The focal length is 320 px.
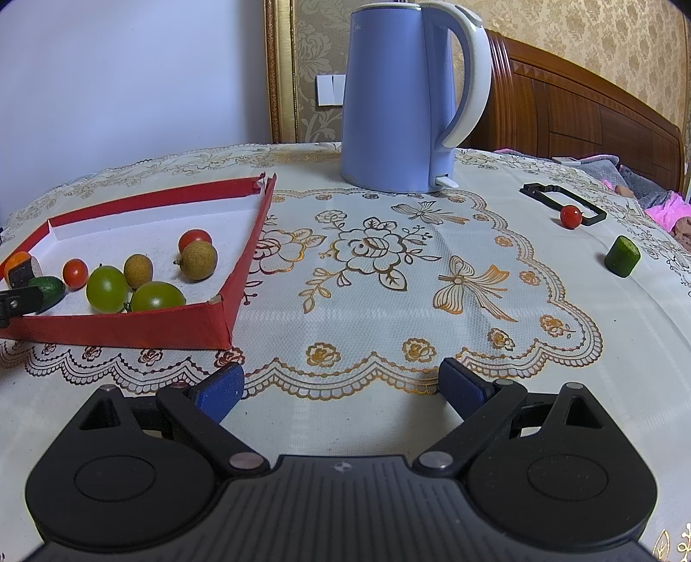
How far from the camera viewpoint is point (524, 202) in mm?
350

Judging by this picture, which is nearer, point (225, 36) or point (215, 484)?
point (215, 484)

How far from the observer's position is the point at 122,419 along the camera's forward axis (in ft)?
0.21

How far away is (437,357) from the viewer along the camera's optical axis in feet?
0.54

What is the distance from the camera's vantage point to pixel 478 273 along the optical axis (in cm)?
22.5

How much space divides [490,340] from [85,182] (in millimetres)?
793

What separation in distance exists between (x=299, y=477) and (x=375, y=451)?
0.274ft

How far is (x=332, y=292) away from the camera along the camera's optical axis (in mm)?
210

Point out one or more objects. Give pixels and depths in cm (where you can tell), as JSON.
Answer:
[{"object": "cream lace cloth", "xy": [388, 268]}, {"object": "blue kettle", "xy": [403, 93], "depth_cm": 29.2}, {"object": "cherry tomato", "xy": [571, 215], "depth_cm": 28.7}]

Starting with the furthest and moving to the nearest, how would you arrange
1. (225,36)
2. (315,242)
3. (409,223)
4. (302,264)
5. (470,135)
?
(470,135) → (225,36) → (409,223) → (315,242) → (302,264)

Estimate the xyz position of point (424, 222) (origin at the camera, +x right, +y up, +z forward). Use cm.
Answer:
(7.7, 6.1, 29.0)

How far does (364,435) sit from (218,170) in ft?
1.48

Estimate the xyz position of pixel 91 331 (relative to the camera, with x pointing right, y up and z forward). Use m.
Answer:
(-0.154, -0.026, 0.154)

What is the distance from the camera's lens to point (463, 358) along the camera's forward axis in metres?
0.16

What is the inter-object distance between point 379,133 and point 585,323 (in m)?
0.27

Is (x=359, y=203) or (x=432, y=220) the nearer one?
(x=432, y=220)

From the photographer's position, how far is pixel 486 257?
0.24 metres

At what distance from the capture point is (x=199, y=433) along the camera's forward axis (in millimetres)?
64
